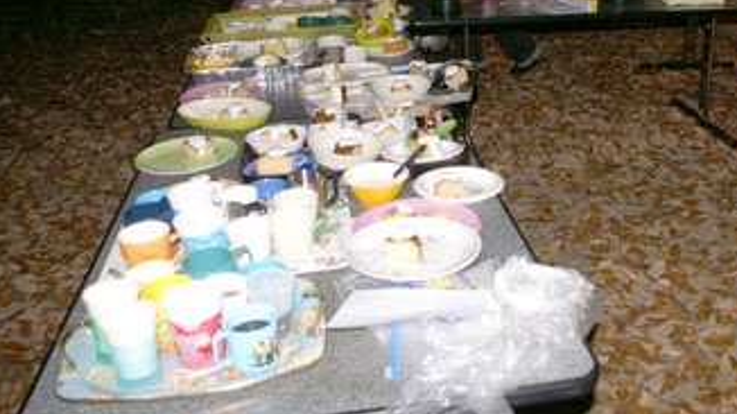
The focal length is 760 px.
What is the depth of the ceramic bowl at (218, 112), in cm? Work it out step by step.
Opposite edges: (176, 111), (272, 111)
Physical size ~ 25.7 cm
Size in the image = 272 - 176 = 96 px
Depth = focal length * physical size / size in the image = 760 * 25.7 / 96 = 203.5 cm
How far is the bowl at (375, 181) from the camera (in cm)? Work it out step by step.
Opposite edges: (342, 177), (408, 177)
Physical size ~ 14.6 cm
Size in the image = 408 - 342 = 66 px
Depth = focal length * physical size / size in the image = 760 * 14.6 / 66 = 168.1 cm
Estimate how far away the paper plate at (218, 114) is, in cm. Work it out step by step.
Opposite edges: (177, 114), (271, 114)
Physical size ~ 25.4 cm
Size in the image = 271 - 177 = 94 px
Depth = focal length * physical size / size in the image = 760 * 25.4 / 94 = 205.4 cm
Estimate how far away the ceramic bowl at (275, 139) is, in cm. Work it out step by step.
Opposite edges: (244, 140), (306, 137)
Physical size ~ 14.9 cm
Size in the image = sqrt((306 - 244)**2 + (140 - 137)**2) = 62 px
Depth = focal length * physical size / size in the image = 760 * 14.9 / 62 = 182.6 cm
